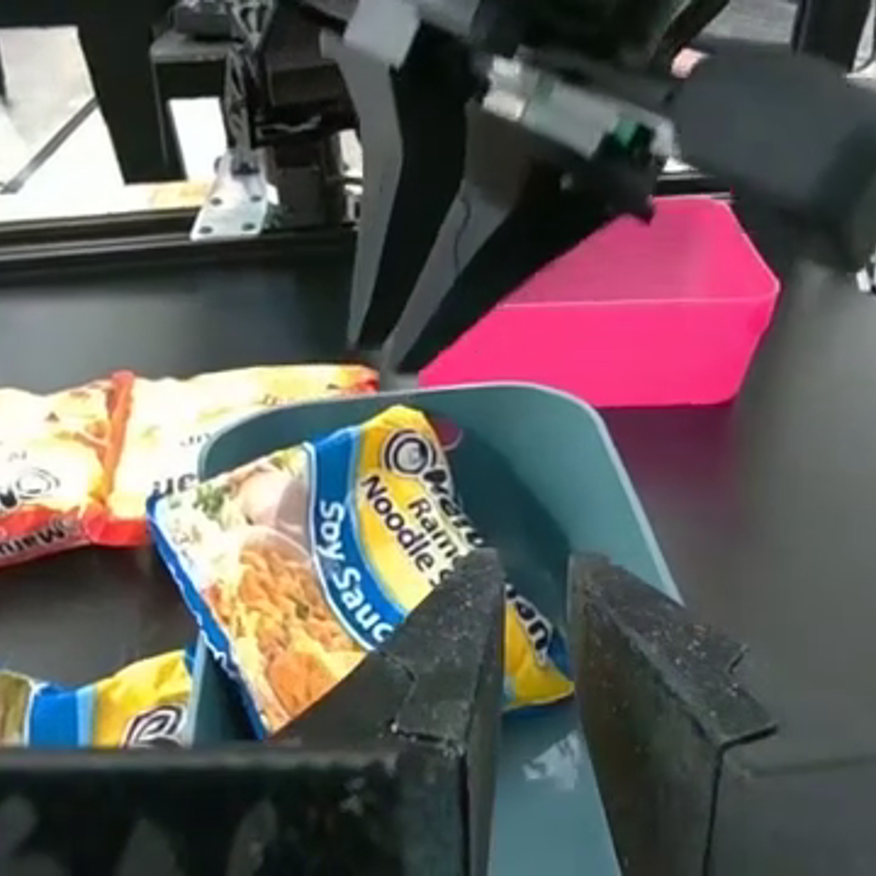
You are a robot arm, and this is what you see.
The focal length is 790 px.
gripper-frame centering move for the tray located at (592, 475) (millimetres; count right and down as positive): 35, 52
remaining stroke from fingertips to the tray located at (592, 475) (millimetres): 167
